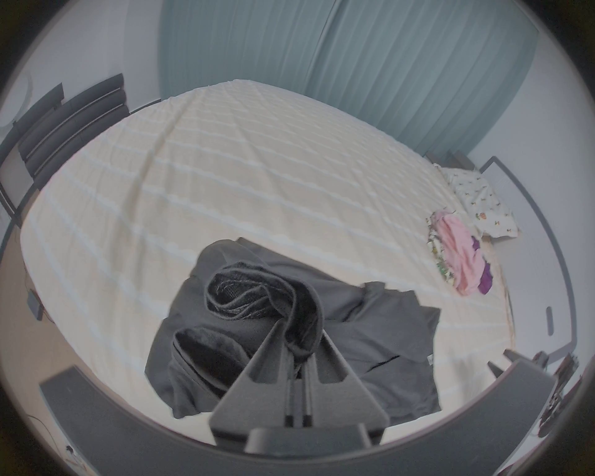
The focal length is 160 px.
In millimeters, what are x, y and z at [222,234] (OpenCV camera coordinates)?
(-109, -5, 225)

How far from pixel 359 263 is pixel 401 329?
12.8 centimetres

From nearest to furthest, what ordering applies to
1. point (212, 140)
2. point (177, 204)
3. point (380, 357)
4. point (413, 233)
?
point (380, 357), point (177, 204), point (212, 140), point (413, 233)

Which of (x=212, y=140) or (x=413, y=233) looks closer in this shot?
(x=212, y=140)

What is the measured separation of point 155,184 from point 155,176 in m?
0.026

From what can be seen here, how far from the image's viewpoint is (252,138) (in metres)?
0.380

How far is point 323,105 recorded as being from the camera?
839 millimetres

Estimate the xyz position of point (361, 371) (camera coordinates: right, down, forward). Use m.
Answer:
(0.082, 0.168, 0.157)

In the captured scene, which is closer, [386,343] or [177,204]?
[386,343]

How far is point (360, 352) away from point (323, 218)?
0.740ft

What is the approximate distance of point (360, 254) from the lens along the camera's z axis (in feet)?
0.922

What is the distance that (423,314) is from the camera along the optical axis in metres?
0.219

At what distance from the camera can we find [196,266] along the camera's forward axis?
7.24 inches

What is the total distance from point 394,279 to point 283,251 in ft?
0.717

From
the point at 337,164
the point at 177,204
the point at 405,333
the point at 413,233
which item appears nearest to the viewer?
the point at 405,333

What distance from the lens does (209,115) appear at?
0.409 metres

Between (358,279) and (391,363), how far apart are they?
139 millimetres

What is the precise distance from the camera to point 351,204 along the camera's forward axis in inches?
13.66

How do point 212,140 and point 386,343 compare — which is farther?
point 212,140

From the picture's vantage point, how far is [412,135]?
1.101 m

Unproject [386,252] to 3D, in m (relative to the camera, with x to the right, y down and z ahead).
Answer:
(0.187, 0.029, 0.305)

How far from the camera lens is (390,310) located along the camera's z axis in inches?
8.20

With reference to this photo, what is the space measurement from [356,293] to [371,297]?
2.5 cm
